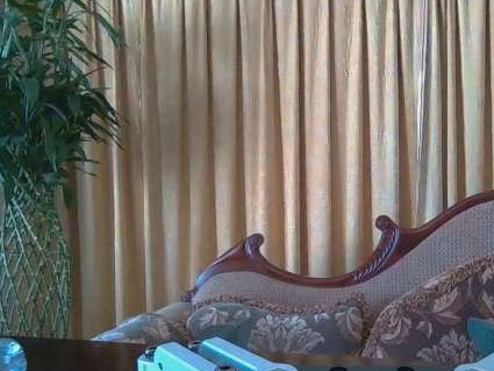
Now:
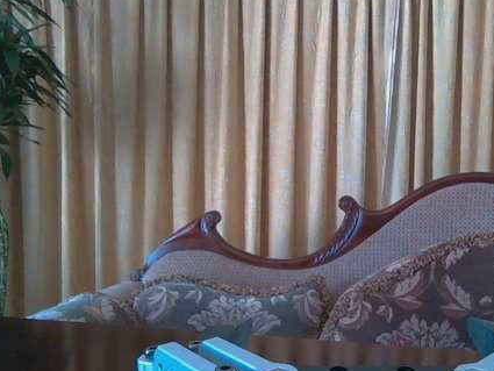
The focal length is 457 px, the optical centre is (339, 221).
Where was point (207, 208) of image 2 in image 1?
[249, 230]
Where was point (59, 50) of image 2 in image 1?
[111, 89]
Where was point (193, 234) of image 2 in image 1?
[238, 256]
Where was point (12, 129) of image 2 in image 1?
[70, 163]
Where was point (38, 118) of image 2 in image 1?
[94, 152]
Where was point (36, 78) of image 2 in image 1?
[92, 116]
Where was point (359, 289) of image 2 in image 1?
[399, 305]
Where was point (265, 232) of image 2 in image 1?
[305, 251]
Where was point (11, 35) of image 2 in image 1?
[72, 80]
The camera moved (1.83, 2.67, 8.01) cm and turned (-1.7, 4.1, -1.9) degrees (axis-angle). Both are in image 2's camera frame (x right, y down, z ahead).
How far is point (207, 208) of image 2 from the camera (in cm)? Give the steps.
In image 1: (249, 230)
Lens distortion: small
With the camera's turn undone = (249, 230) rotated by (1.7, -4.1, 1.9) degrees = (214, 213)
Parallax in x = 214 - 207 = 7 px, too small to triangulate
Depth ~ 243.3 cm
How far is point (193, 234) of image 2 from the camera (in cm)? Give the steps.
In image 1: (238, 256)
Lens distortion: small
With the camera's turn undone = (238, 256) rotated by (1.7, -4.1, 1.9) degrees = (202, 239)
Parallax in x = 202 - 193 = 9 px, too small to triangulate
Depth ~ 188.2 cm
